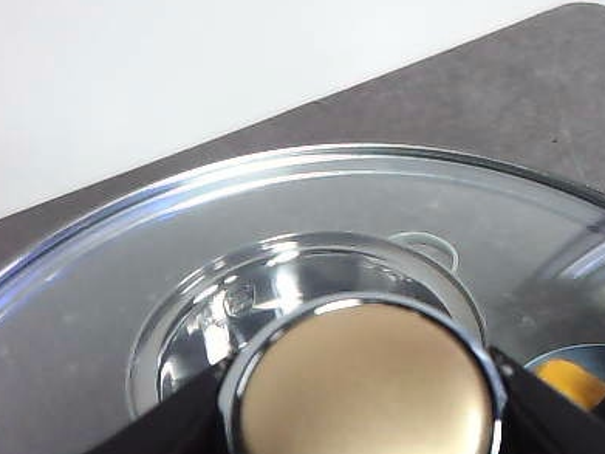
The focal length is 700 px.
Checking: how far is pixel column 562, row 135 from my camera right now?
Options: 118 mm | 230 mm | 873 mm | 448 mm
873 mm
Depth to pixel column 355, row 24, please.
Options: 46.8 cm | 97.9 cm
97.9 cm
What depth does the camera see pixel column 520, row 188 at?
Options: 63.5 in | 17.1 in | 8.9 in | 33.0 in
8.9 in
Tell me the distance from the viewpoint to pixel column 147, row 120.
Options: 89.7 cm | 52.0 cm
89.7 cm
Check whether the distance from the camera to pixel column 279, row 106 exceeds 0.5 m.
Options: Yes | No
Yes
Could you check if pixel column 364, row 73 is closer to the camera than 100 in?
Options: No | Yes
Yes
